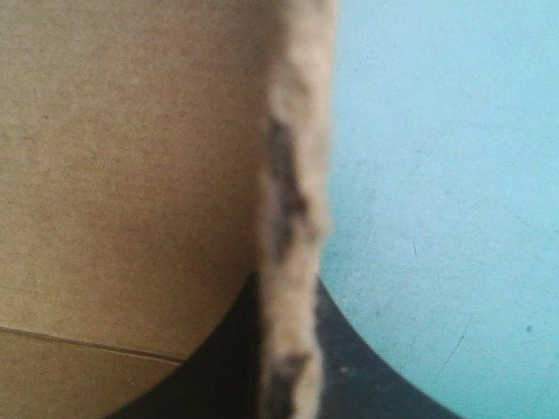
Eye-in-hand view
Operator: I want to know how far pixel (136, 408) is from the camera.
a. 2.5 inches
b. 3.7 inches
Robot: a.
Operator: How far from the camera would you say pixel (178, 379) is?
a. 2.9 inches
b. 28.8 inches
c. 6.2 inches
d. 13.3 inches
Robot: a.
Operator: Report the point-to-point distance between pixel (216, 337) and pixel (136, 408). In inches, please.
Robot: 1.0 inches.
